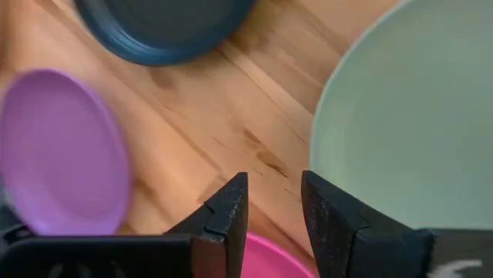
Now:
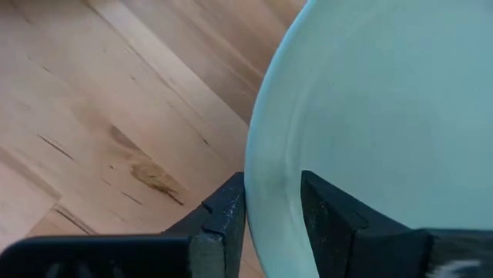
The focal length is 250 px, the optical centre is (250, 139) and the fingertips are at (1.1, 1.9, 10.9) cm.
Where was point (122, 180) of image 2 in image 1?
[252, 161]
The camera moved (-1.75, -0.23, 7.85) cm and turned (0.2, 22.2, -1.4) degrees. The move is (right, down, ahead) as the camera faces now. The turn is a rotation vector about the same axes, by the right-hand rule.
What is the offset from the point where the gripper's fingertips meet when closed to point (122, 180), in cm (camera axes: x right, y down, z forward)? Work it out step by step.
Match in image 1: (252, 161)
Lens distortion: small
Without the rotation = (252, 161) rotated by (-0.2, -22.2, 1.4) degrees = (150, 162)
Disparity in x = 150 - 122 = 28 px
Pixels from centre = 150 - 250 = -100 px
Depth = (focal length · move right - pixels from centre · move ahead) / disparity = (250 · (-1.75) - (-100) · 7.85) / 28 = (-437.5 - (-785)) / 28 = 347.5 / 28 = 12.4 cm
Right of the camera = (x - centre x) · depth / focal length = (122 - 250) · 12.4 / 250 = -6.3 cm
Down from the camera = (y - centre y) · depth / focal length = (180 - 139) · 12.4 / 250 = 2.0 cm
Offset = (right, down, depth) - fingertips = (-6.3, 2.0, 12.4) - (1.1, 1.9, 10.9) = (-7.4, 0.1, 1.5) cm
Would the fingertips close on that exact spot? no
